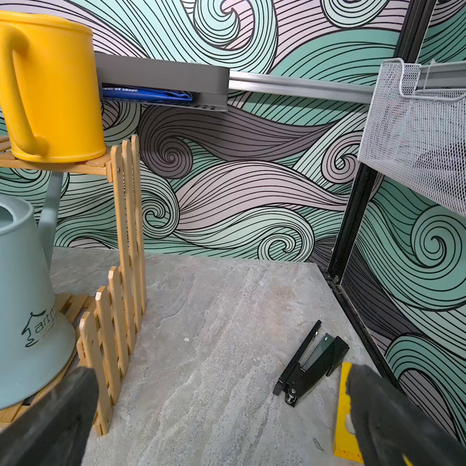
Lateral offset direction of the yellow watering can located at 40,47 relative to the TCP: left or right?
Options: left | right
left
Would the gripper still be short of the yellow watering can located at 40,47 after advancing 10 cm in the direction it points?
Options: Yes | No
Yes
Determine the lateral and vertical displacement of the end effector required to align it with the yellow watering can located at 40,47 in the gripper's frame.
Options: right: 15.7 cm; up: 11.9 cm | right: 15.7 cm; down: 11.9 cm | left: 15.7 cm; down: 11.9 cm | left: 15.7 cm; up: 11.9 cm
left: 15.7 cm; up: 11.9 cm
